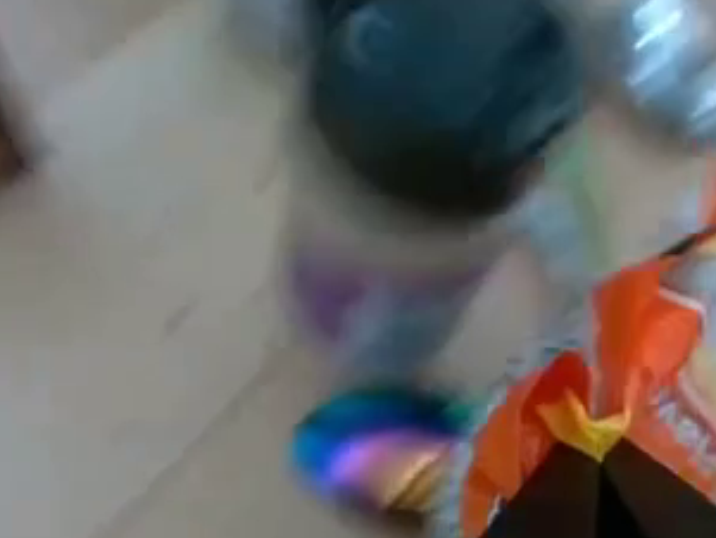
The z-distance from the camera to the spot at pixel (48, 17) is 24.5 centimeters.
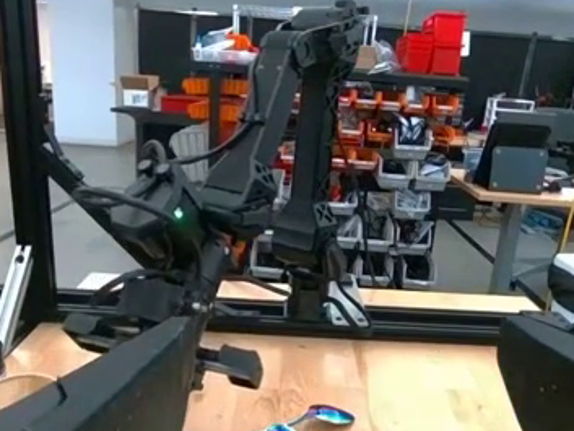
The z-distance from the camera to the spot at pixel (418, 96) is 222.3 centimeters.
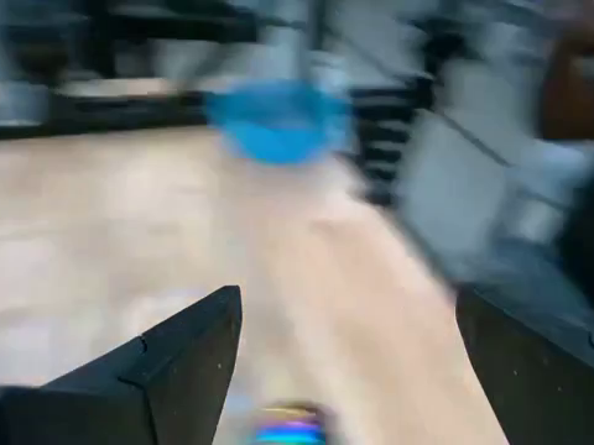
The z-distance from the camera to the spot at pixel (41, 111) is 52.7 centimeters.
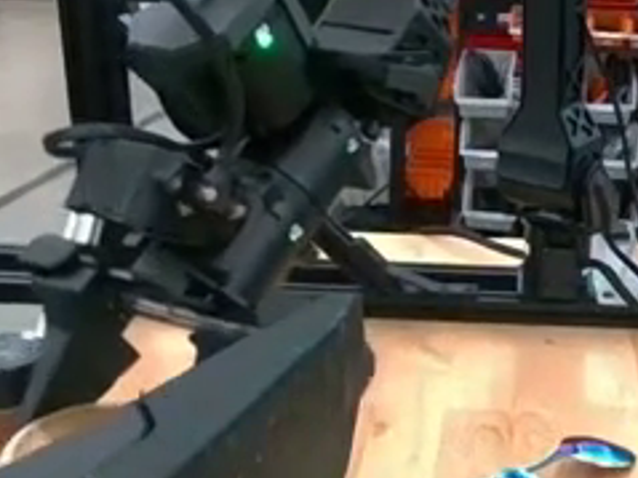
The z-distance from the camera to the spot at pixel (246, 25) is 40.1 centimeters.
